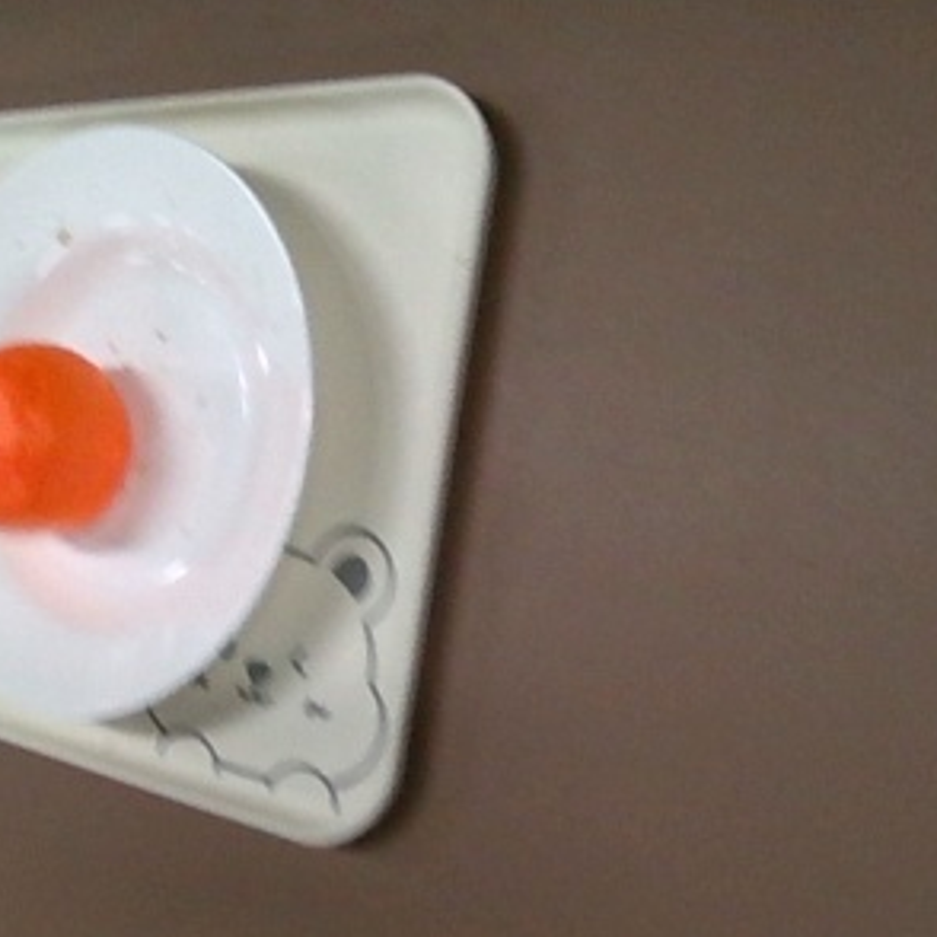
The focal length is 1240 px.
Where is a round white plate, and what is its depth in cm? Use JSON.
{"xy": [119, 243], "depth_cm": 49.6}
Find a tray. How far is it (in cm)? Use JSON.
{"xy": [368, 170], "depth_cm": 43.8}
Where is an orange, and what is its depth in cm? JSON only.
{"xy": [33, 425], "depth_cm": 45.4}
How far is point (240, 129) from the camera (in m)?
0.471
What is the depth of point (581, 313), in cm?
39.5
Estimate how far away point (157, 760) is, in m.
0.487
